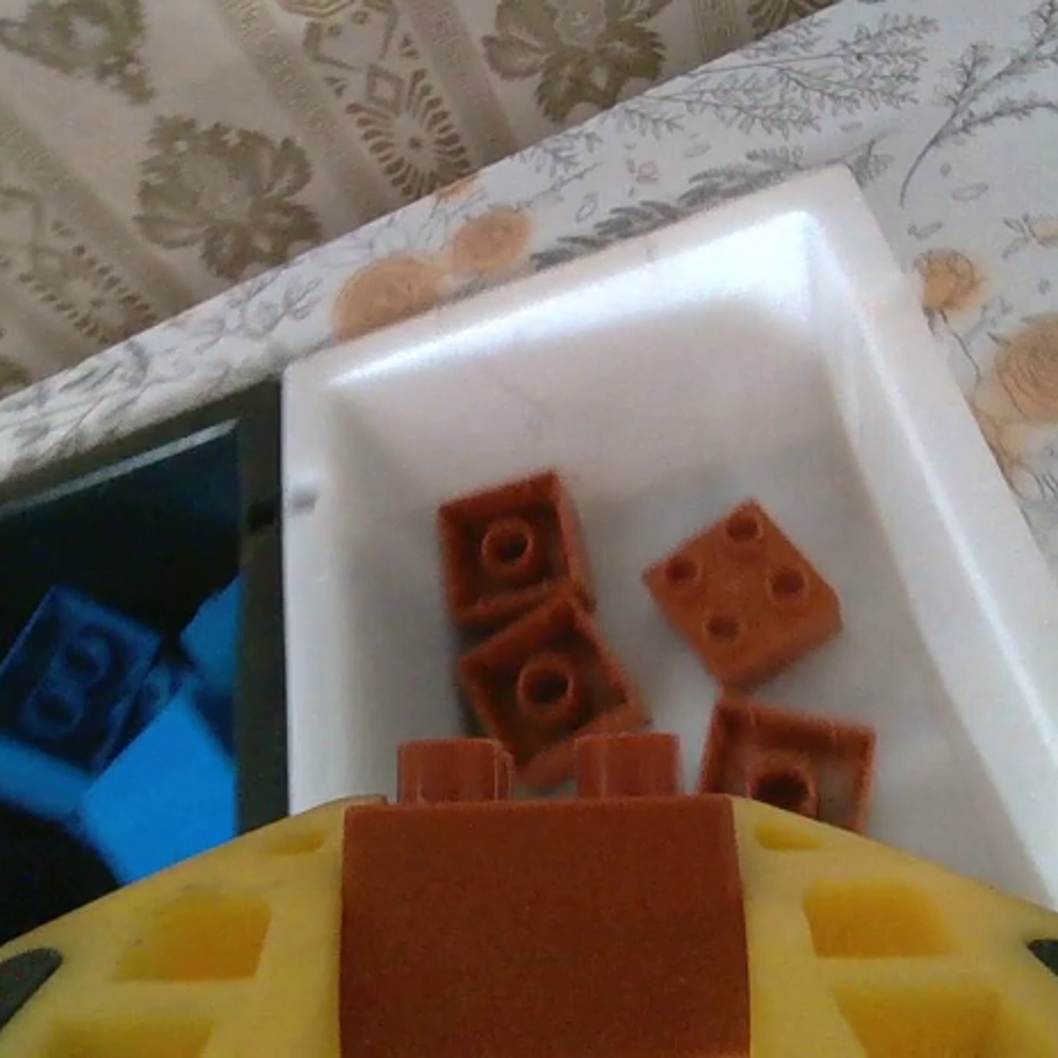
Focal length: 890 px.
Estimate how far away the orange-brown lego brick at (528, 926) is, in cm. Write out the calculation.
Real size ≈ 3.0 cm
Edge pixels: (343, 926), (744, 926)
Apparent size = 744 − 343 = 401 px
Distance from the camera = focal length × real size / apparent size = 890 × 3.0 / 401 = 6.7 cm
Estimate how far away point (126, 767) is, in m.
0.178
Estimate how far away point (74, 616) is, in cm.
23.1
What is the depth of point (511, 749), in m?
0.194
